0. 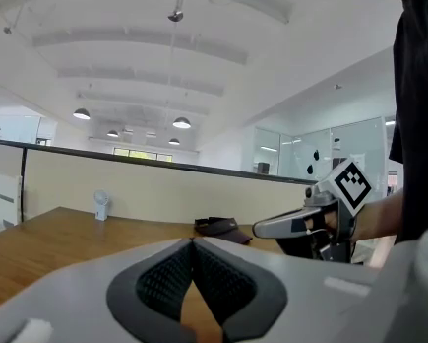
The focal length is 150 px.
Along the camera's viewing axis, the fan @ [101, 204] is 0.49 metres out.
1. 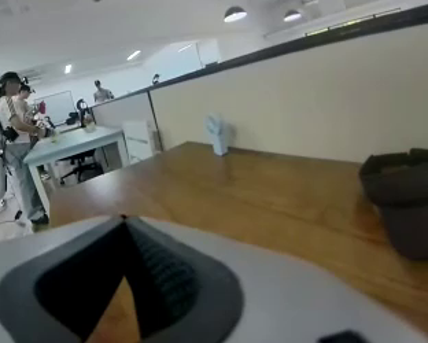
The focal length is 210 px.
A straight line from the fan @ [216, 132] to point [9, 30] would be 4.45 metres long.
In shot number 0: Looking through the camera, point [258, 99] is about 2.73 metres away.
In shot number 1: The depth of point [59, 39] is 2.60 metres.
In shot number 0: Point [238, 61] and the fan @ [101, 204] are 3.85 metres apart.
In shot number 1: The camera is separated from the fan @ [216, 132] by 0.65 metres.
